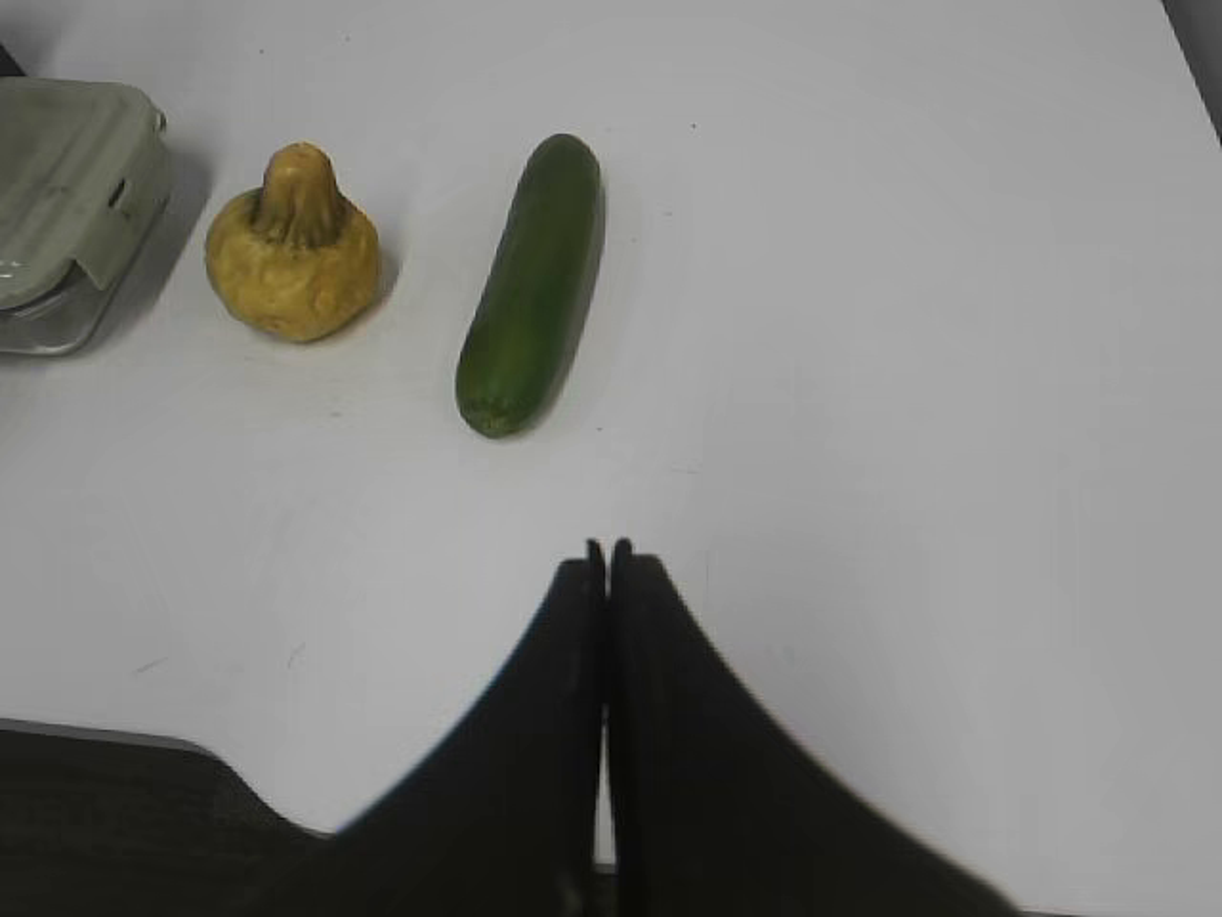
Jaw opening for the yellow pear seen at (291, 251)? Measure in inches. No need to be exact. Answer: I'd estimate 3 in.
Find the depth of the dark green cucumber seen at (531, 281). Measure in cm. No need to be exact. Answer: The camera is 40 cm from the dark green cucumber seen at (531, 281).
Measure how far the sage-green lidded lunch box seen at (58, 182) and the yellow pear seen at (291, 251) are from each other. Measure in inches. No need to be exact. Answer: About 4 in apart.
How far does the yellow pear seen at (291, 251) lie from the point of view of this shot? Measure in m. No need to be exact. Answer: Somewhere near 0.39 m.
